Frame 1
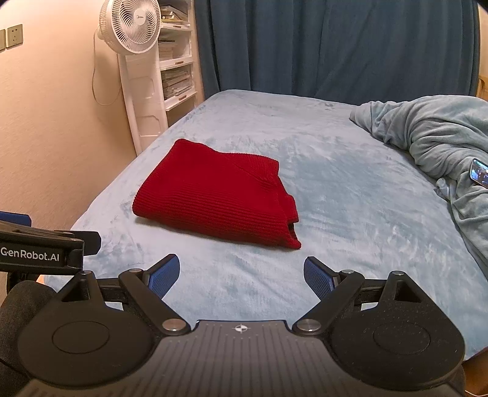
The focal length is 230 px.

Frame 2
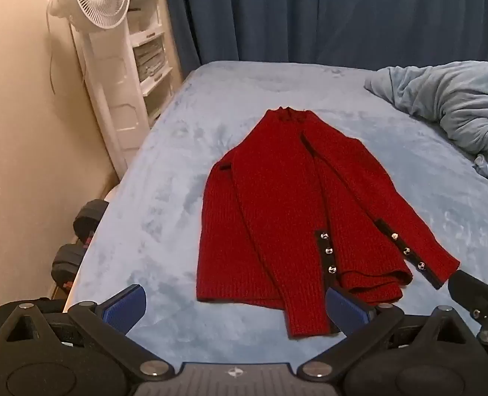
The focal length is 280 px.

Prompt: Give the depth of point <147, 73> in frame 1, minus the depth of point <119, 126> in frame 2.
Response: -202 millimetres

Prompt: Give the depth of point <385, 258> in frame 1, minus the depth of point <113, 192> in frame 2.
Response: -874 millimetres

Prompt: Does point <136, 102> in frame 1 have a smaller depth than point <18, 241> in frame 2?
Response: no

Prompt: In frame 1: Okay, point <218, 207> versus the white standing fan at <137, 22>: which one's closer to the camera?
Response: point <218, 207>

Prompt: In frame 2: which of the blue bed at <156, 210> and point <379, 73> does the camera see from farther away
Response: point <379, 73>

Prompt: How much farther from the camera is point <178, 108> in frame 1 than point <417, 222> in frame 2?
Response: 819 millimetres

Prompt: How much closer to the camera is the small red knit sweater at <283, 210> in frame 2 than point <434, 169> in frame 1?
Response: 93 millimetres

